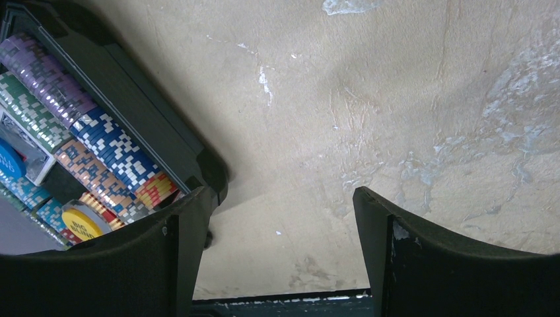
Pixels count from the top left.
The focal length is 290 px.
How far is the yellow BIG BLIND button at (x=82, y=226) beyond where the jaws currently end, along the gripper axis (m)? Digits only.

0.052

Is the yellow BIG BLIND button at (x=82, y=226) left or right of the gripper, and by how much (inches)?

8.3 left

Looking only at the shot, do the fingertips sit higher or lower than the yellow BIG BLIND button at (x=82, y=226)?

higher

